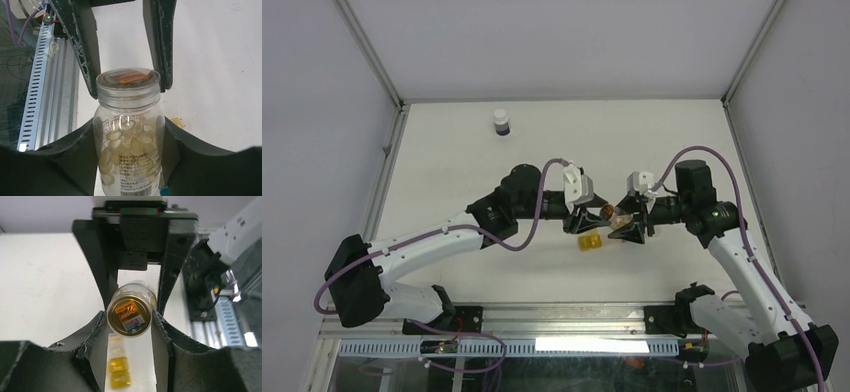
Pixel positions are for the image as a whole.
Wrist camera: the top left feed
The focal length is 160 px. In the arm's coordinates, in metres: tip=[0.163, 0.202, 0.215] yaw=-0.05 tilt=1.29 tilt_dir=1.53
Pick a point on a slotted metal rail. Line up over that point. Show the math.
Slotted metal rail: pixel (41, 94)
Going straight down, the gripper lands at: (130, 118)
Gap right in the image ≈ -0.223 m
Gap up in the image ≈ 0.120 m
Image right, in the arm's axes = (cos(yaw), sin(yaw)) = (cos(-0.05), sin(-0.05)) = (0.999, -0.050)
Image up, in the arm's axes = (-sin(yaw), cos(yaw)) = (0.050, 0.999)
Move = gap right × image right + gap up × image up = -0.223 × (0.999, -0.050) + 0.120 × (0.050, 0.999) = (-0.217, 0.131) m
Goal = tip + move = (0.163, 0.202) + (-0.217, 0.131) = (-0.054, 0.333) m
Distance to move = √((-0.217)² + 0.131²) = 0.253 m
Lined up already (within 0.02 m)? 0.253 ≥ 0.02, so no
